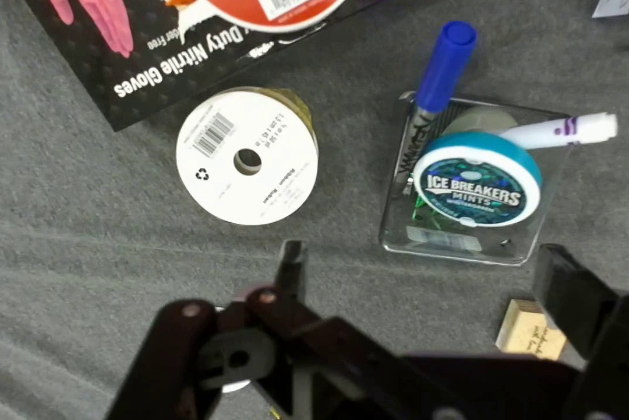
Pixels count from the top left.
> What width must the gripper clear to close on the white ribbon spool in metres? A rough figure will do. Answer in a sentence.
I'd estimate 0.10 m.
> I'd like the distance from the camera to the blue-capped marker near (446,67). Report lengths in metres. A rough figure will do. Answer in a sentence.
It's about 0.19 m away.
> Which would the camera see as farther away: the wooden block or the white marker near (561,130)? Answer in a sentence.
The wooden block is more distant.
